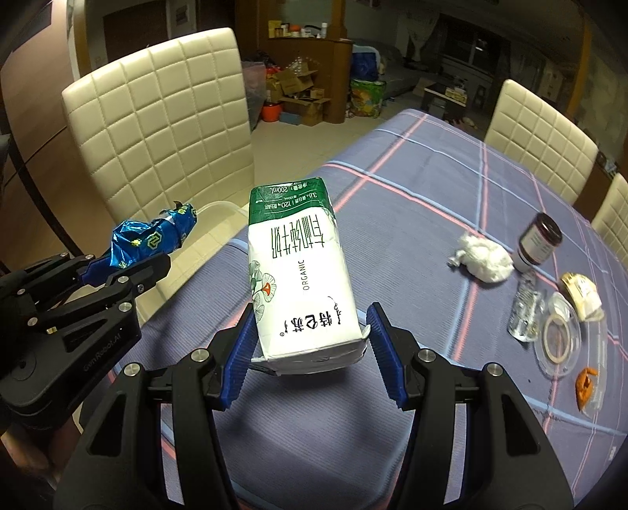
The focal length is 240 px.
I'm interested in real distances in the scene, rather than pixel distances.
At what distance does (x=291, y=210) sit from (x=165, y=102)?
43.9 centimetres

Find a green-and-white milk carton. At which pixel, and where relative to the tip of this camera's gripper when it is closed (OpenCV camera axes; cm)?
(300,278), offset (-0.7, -2.5, -2.3)

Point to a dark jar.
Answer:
[538, 241]

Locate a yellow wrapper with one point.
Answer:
(582, 300)

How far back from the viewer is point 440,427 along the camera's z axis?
0.043 metres

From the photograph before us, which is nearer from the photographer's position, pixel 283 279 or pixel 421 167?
pixel 283 279

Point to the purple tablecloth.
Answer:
(411,235)

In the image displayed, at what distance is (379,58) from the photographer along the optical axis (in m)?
1.963

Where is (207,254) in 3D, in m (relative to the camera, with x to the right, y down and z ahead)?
(-0.270, 0.006, 0.573)

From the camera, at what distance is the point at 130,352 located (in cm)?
14.0

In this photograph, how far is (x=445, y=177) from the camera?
303 mm

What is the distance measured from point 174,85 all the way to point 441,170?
0.508m

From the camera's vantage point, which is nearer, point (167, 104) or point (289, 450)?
point (289, 450)

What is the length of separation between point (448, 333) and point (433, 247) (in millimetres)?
89

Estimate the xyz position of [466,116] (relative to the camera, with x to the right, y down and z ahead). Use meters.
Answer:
(2.489, -2.206, 2.900)

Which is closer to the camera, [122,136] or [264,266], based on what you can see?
[264,266]

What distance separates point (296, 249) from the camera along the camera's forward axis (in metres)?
0.115

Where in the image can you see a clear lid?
[556,342]

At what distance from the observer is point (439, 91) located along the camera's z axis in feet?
7.749

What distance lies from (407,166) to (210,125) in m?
0.417

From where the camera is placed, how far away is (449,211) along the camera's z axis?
0.256 metres

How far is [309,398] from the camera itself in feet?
0.446

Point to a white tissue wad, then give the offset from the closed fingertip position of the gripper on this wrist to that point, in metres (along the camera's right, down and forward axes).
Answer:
(485, 254), offset (0.157, -0.034, 0.054)
